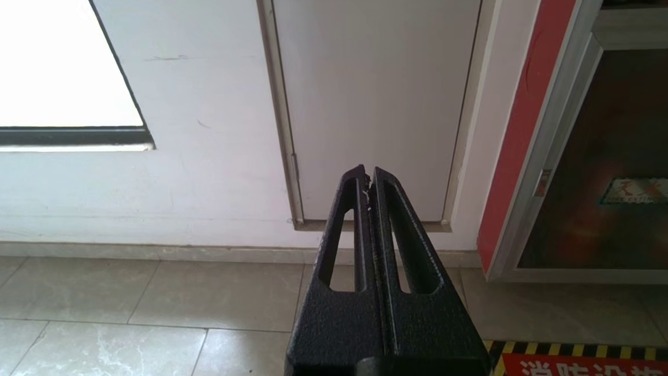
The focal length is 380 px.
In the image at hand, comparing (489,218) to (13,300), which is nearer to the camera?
(489,218)

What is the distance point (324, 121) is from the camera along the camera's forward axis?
112.5 cm

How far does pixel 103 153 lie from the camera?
1.226 m

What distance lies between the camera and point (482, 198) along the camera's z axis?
1.214 m

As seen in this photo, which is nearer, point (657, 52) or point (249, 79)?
point (657, 52)

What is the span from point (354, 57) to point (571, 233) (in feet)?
2.517

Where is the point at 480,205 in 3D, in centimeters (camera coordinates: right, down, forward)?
(47.9, 5.6, 123.2)

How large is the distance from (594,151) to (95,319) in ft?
5.382

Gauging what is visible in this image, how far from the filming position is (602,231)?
103.5 cm

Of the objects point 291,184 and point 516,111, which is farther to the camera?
point 291,184

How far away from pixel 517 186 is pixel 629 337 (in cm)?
69.3

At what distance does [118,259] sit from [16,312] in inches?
14.87

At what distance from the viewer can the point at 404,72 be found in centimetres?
101.3

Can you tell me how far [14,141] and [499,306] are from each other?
171.7 centimetres

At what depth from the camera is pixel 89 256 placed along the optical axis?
5.049ft

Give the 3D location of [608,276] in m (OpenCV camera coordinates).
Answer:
(0.830, 0.268, 1.132)

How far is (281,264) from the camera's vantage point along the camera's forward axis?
57.83 inches

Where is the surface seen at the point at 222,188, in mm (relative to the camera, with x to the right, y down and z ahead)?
(-374, 2, 1277)

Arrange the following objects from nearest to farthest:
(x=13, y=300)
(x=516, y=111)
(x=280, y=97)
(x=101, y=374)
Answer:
(x=516, y=111)
(x=280, y=97)
(x=101, y=374)
(x=13, y=300)

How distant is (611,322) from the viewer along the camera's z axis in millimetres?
1212

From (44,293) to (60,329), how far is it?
20.9 centimetres

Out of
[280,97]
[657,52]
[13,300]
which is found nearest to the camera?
[657,52]

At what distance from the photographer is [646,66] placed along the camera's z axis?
75.2cm
